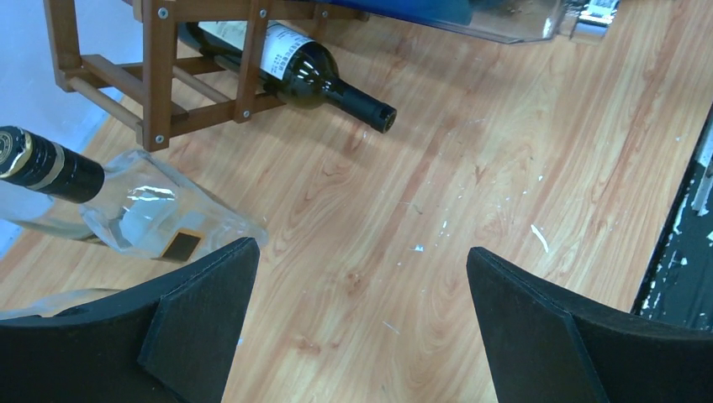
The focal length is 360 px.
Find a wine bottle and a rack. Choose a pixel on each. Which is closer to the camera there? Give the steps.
Wine bottle: at (150, 213), depth ≈ 25.7 cm
Rack: at (85, 73), depth ≈ 33.7 cm
Comparison: 25.7 < 33.7
Closer: wine bottle
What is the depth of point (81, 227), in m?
0.343
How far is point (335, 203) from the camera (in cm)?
44.8
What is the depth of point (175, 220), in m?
0.275
